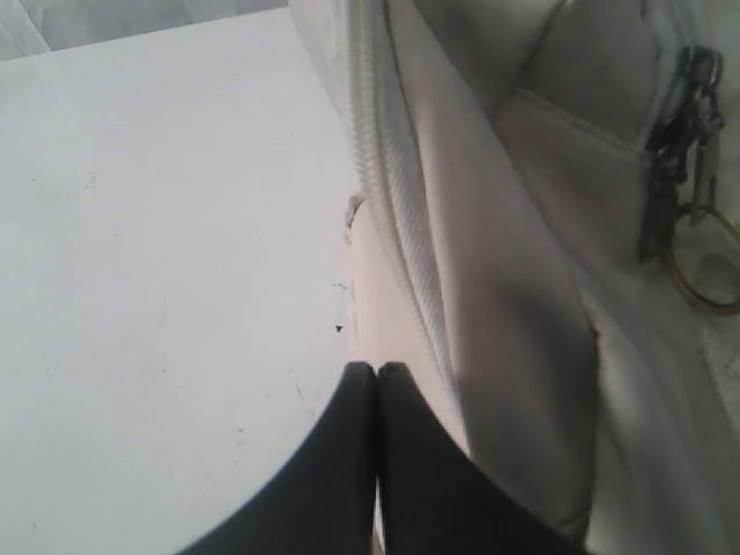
| more remote of the spot at column 253, row 524 and the spot at column 36, row 243 | the spot at column 36, row 243 |
| more remote of the spot at column 87, row 369 and the spot at column 350, row 482 | the spot at column 87, row 369 |
| more remote of the spot at column 415, row 438 and the spot at column 43, row 457 | the spot at column 43, row 457 |
